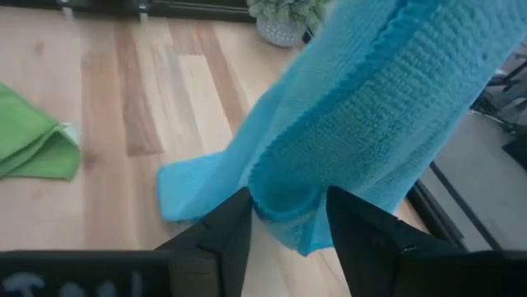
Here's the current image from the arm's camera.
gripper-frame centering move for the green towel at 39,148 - Left 24.1 centimeters and down 3.8 centimeters
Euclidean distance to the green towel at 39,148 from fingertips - 29.0 centimeters
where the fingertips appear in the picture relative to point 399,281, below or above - Above
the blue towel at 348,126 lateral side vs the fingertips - Right
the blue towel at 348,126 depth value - 9.4 centimeters
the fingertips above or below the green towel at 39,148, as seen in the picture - Below
